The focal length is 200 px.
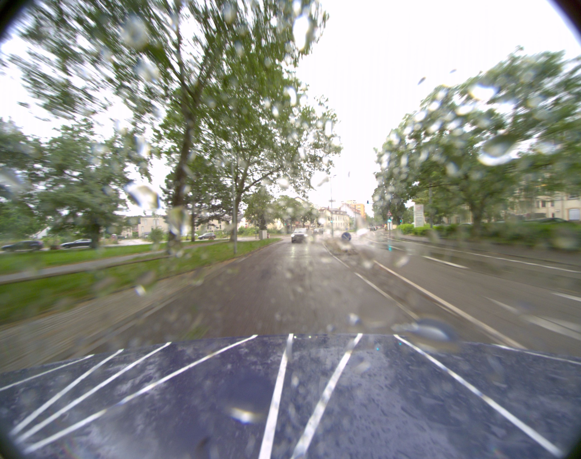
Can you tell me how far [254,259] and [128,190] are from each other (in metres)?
33.6

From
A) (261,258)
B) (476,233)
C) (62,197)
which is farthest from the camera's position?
(62,197)

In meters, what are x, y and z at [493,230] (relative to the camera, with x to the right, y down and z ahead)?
(15.42, -0.10, 15.62)

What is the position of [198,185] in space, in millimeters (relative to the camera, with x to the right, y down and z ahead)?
(-9095, -4527, 20016)

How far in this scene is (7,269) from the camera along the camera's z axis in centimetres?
889

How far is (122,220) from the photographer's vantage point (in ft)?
87.5

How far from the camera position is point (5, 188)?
2286 centimetres

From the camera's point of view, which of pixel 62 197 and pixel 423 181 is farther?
pixel 62 197

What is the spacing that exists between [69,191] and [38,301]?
22706mm

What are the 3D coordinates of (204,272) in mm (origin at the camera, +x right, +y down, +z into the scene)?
(-3534, 1641, 8277)

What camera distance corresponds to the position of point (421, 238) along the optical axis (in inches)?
954

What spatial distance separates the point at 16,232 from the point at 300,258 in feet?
347

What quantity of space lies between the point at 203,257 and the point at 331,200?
20705 millimetres

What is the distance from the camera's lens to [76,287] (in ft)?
18.5

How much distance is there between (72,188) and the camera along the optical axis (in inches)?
807

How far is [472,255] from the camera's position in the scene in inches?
454

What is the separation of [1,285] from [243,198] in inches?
784

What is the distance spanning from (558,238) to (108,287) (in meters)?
20.1

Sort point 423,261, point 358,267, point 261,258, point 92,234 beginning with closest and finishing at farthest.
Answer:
point 358,267
point 423,261
point 261,258
point 92,234

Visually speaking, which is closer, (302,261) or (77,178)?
(302,261)

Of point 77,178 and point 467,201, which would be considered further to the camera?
point 77,178

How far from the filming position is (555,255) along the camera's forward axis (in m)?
10.3

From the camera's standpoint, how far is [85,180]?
23.4m
